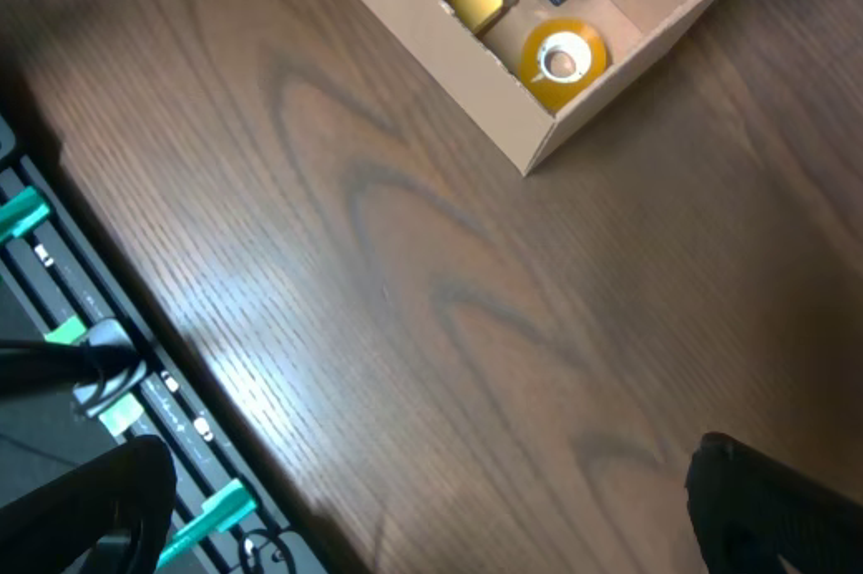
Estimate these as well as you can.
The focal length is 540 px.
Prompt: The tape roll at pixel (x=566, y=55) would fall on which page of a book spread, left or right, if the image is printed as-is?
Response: right

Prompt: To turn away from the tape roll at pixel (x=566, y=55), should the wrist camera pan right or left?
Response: left

